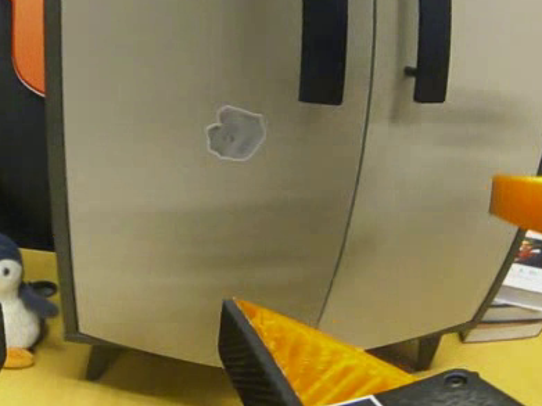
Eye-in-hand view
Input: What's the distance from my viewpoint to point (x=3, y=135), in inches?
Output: About 26.4 inches.
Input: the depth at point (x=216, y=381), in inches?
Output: About 24.8 inches.
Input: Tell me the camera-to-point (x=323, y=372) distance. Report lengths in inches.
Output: About 4.4 inches.
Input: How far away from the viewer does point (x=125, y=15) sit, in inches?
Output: About 11.2 inches.
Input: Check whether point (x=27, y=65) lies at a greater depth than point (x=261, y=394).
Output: Yes.
